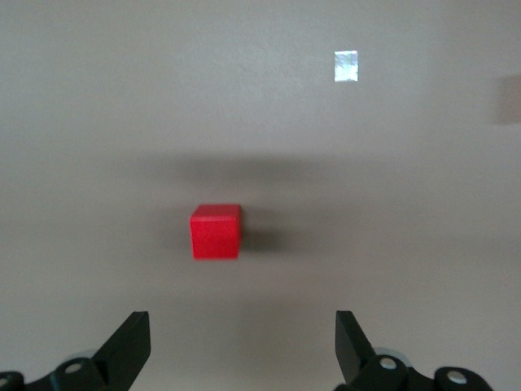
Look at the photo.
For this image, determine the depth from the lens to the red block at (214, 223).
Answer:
approximately 0.318 m
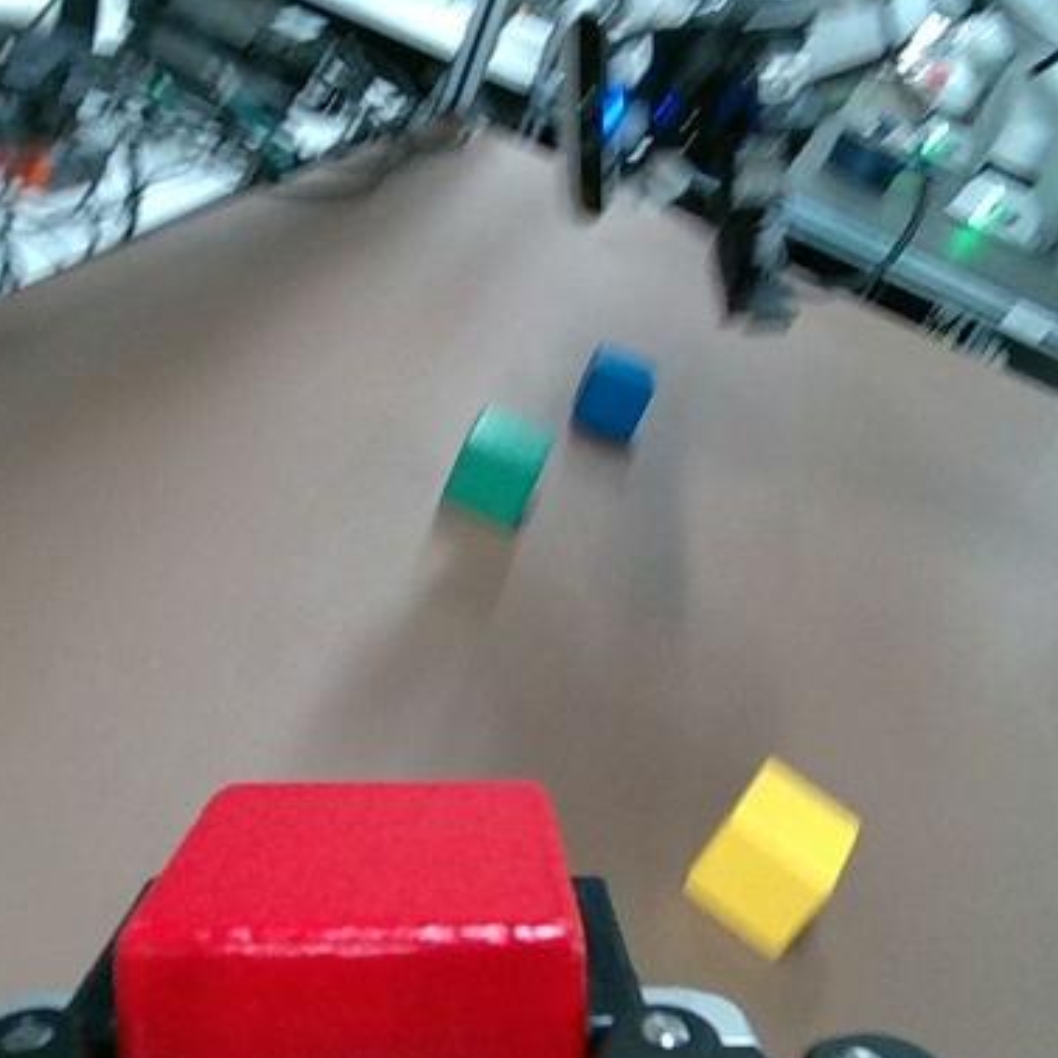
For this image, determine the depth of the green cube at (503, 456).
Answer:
approximately 0.649 m
